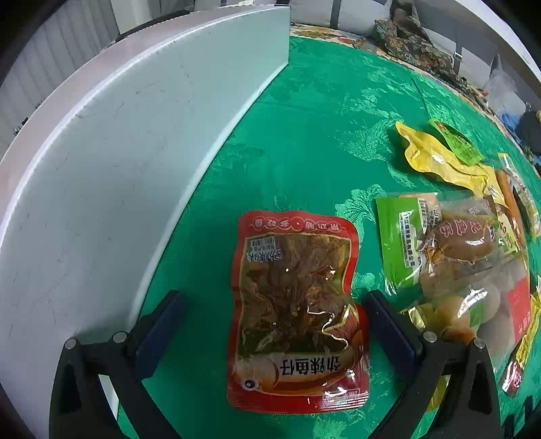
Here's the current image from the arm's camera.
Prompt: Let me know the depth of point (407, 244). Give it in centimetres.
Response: 11.6 centimetres

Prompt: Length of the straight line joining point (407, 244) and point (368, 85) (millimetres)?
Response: 236 millimetres

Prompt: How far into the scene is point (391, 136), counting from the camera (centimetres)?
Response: 16.6 centimetres

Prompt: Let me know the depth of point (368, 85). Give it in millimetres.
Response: 213 millimetres

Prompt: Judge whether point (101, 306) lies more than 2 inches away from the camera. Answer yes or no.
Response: Yes

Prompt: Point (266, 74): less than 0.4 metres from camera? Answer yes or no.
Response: Yes

